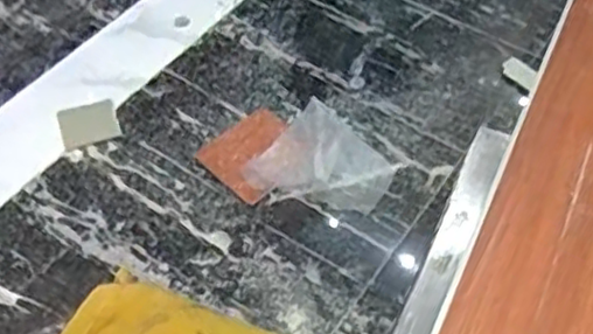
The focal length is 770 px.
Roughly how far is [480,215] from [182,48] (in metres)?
0.649

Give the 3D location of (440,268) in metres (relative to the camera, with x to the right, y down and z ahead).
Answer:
(0.095, 0.067, 0.503)

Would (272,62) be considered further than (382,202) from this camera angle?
Yes

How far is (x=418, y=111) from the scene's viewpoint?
3.255ft

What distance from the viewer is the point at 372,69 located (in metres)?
1.044

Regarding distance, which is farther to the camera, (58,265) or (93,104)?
(93,104)

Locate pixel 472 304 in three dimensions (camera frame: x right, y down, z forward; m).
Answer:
(0.111, 0.087, 0.482)

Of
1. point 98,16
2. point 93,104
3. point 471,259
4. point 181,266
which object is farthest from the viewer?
point 98,16

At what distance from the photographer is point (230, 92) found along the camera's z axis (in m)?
1.014

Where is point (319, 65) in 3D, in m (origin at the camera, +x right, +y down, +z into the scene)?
(0.031, -0.139, 1.054)

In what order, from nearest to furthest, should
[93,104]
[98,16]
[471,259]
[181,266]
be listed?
1. [471,259]
2. [181,266]
3. [93,104]
4. [98,16]

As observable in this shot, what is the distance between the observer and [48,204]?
0.904 m

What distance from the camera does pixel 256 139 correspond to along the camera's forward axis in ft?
3.129

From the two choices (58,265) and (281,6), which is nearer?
(58,265)

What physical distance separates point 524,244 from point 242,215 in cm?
43.6

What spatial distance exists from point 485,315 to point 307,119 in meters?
0.519

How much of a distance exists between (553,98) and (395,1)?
0.577 metres

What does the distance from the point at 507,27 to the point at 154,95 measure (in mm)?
506

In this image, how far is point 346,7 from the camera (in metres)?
1.133

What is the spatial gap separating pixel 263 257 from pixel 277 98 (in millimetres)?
246

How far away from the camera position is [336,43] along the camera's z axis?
108.0 cm

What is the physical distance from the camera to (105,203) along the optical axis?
0.897m

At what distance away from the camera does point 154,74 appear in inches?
41.02
